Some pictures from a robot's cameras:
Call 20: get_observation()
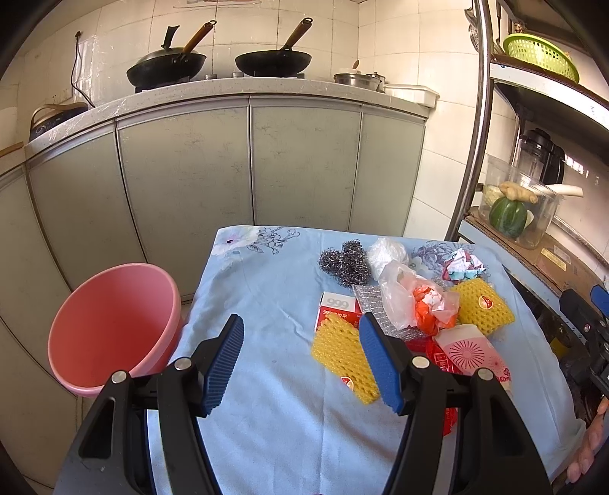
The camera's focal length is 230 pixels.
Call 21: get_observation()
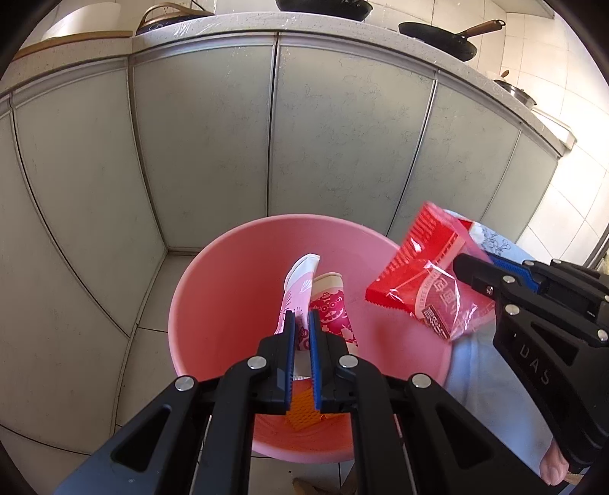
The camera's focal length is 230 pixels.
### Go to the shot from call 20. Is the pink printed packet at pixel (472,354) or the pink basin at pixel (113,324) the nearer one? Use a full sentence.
The pink printed packet at pixel (472,354) and the pink basin at pixel (113,324) differ in depth, and the closer of them is the pink printed packet.

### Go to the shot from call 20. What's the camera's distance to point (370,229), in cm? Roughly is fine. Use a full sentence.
The depth at point (370,229) is 105 centimetres.

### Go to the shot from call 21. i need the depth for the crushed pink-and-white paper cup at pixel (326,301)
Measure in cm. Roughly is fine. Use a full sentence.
The distance from the camera to the crushed pink-and-white paper cup at pixel (326,301) is 16 centimetres.

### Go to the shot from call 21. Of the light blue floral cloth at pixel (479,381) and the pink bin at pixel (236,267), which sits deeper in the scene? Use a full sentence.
Measured from the camera, the farther of the light blue floral cloth at pixel (479,381) and the pink bin at pixel (236,267) is the pink bin.

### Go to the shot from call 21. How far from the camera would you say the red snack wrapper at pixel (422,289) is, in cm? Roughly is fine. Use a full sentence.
From where the picture was taken, the red snack wrapper at pixel (422,289) is about 15 centimetres away.

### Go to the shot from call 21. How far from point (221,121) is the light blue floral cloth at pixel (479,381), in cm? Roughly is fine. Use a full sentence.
The real-world distance between the light blue floral cloth at pixel (479,381) and point (221,121) is approximately 66 centimetres.

